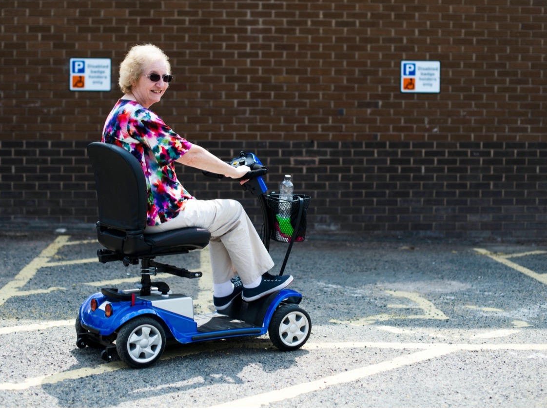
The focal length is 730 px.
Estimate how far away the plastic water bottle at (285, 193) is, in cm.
476.2
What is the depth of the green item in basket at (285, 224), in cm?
478.5
